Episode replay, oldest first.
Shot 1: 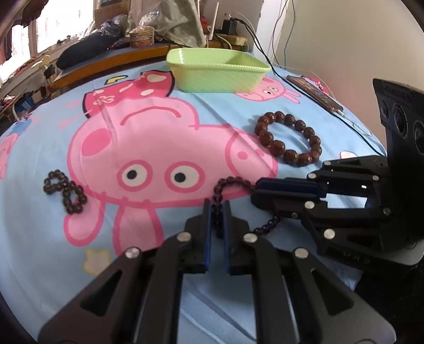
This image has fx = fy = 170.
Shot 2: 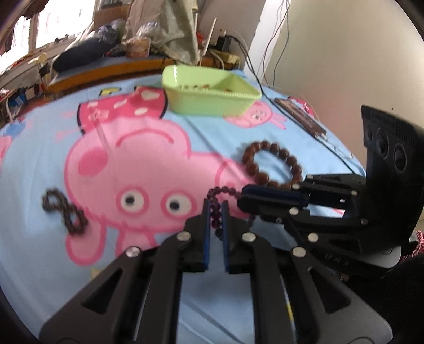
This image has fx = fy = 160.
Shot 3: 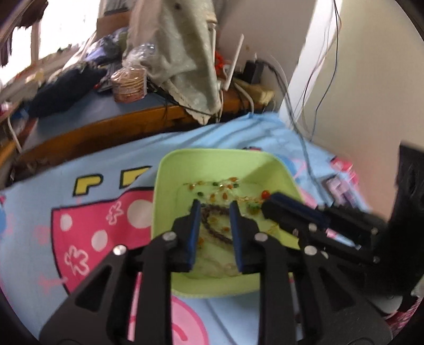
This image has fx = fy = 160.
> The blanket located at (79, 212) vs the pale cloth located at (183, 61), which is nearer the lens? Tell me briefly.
I'd say the blanket.
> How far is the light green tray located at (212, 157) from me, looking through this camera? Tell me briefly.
Roughly 21.9 centimetres from the viewpoint.
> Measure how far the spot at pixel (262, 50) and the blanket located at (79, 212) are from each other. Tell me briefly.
58.3 centimetres or so.
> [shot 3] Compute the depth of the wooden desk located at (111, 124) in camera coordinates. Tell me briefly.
The camera is 26.5 centimetres from the wooden desk located at (111, 124).
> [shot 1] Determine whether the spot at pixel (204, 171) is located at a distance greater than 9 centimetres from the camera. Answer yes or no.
Yes
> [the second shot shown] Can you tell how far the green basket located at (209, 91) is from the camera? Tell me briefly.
The camera is 22.1 centimetres from the green basket located at (209, 91).
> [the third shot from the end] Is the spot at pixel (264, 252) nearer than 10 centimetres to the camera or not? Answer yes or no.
Yes
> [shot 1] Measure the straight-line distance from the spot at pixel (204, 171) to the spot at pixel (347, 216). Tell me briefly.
11.9 centimetres
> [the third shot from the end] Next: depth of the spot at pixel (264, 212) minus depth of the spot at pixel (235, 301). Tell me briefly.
Roughly 4.3 centimetres.
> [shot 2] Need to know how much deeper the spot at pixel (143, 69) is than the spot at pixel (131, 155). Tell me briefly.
Approximately 21.6 centimetres.
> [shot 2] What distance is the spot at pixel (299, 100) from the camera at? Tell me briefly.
The depth is 49.8 centimetres.
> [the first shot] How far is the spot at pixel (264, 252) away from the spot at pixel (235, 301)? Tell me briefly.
approx 5.2 centimetres
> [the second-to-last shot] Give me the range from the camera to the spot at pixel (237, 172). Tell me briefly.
Approximately 19.6 centimetres.
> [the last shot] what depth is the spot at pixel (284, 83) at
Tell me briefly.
36.5 centimetres or so.
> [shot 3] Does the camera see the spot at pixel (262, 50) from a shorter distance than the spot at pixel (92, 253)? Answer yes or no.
No
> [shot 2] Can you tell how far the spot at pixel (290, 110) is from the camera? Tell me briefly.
Roughly 37.9 centimetres.
